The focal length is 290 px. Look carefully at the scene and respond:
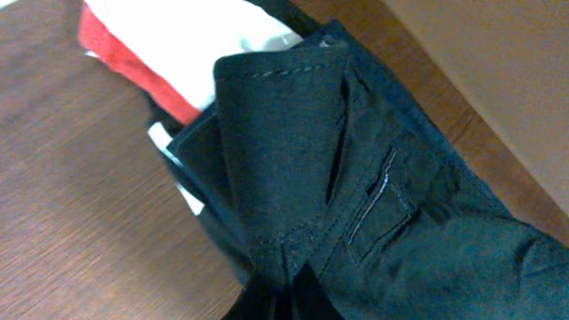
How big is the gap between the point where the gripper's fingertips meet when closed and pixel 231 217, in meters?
0.17

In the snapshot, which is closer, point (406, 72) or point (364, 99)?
point (364, 99)

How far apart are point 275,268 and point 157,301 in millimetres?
237

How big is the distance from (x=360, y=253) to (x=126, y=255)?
8.69 inches

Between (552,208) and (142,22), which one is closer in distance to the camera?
(142,22)

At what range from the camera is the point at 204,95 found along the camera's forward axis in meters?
0.26

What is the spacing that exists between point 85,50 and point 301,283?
334 millimetres

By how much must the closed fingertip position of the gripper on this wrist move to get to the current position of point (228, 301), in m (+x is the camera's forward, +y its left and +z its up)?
(0.177, 0.051, -0.100)

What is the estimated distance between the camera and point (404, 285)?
0.28 m

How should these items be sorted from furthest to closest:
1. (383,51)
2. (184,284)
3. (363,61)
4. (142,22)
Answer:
(383,51) > (363,61) > (184,284) > (142,22)

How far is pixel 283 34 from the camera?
0.28 m

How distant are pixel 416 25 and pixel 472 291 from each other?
1.045 ft

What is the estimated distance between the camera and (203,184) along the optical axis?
0.25 m

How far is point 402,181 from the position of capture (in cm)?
30.4

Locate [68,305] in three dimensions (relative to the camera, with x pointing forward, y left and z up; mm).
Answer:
(247, 184, -127)

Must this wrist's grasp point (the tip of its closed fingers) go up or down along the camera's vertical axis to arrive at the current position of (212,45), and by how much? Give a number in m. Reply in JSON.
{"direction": "up", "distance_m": 0.134}

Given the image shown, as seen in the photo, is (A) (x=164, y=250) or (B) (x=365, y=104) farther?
(B) (x=365, y=104)

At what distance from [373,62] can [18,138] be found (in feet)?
1.20

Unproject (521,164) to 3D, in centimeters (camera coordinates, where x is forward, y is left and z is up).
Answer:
(37.1, -31.2, -0.8)

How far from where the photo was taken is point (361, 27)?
1.195ft

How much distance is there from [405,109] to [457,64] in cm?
11.4

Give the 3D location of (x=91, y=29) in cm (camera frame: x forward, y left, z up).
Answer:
(26.3, 17.6, 11.9)

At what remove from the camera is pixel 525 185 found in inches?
14.47

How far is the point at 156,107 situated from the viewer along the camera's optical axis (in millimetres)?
286

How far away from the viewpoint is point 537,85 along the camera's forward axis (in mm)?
315

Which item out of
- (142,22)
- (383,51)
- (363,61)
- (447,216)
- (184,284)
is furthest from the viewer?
(383,51)

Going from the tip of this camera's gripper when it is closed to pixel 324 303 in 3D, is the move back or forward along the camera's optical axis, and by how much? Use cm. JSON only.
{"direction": "back", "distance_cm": 3.5}
